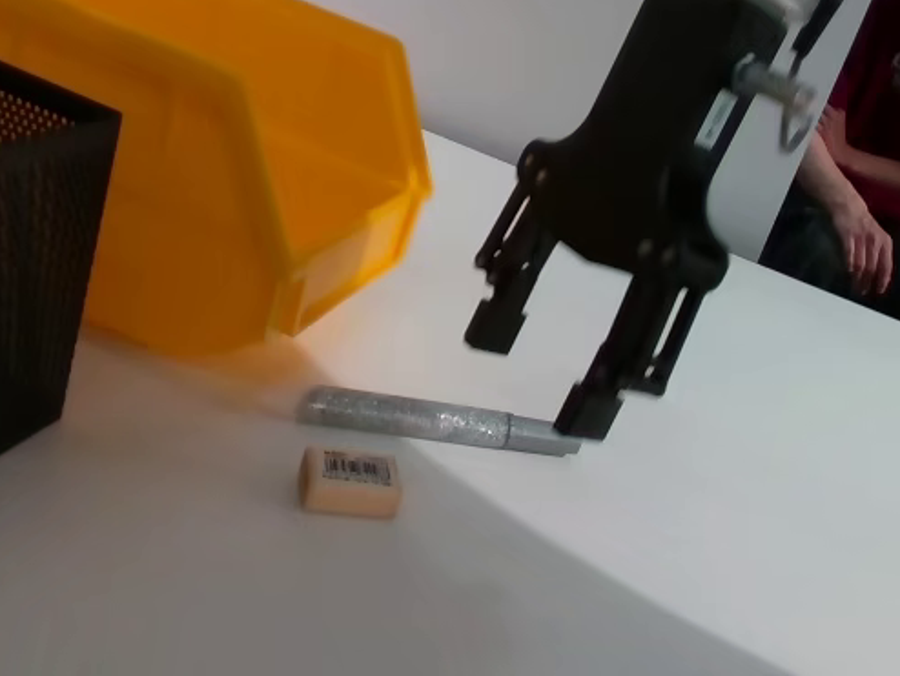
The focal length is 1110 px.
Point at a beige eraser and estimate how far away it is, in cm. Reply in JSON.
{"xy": [348, 480], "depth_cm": 37.1}
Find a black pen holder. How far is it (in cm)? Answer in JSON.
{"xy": [19, 274], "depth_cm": 31.6}
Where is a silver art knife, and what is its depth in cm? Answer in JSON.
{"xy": [410, 416], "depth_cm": 42.7}
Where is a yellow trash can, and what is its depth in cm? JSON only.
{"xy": [210, 184], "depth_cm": 39.0}
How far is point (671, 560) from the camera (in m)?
0.413
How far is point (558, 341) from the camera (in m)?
0.559
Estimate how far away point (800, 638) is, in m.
0.396
